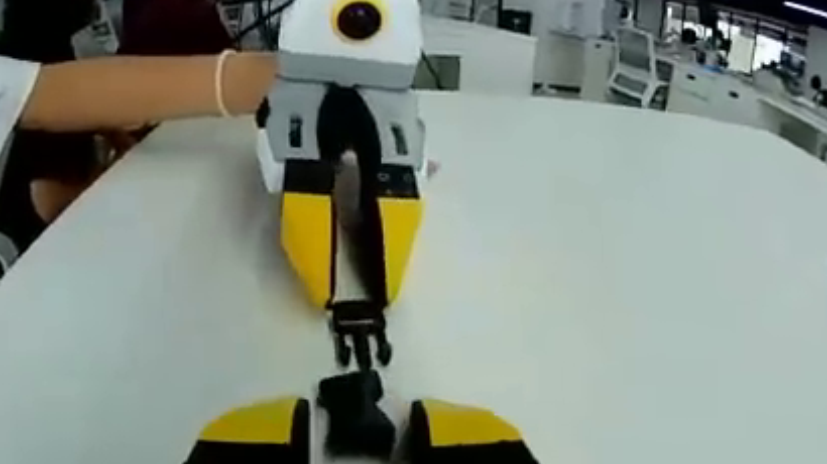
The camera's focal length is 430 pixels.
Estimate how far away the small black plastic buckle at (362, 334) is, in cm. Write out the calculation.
Physical span ≈ 1.9 cm
Endpoints: (335, 339), (385, 331)
Span in the image = √((385 - 335)² + (339 - 331)²) = 51 px
Depth = focal length × physical span / span in the image = 430 × 1.9 / 51 = 16.0 cm
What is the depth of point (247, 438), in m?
0.084
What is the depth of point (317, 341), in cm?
15.8
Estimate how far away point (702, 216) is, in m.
0.246
